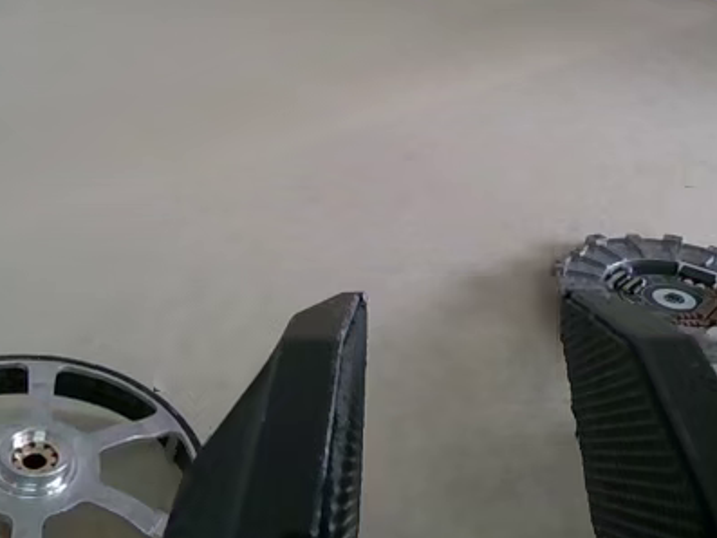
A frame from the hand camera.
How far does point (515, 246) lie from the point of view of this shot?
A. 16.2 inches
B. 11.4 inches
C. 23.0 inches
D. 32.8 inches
B
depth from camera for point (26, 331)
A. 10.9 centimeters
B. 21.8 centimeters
B
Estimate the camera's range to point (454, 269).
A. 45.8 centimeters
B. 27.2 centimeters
B
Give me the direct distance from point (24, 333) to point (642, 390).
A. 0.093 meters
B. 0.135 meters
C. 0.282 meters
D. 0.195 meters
D
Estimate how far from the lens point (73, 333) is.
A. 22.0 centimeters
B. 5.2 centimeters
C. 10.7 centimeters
A
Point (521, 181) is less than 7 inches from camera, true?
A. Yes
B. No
B
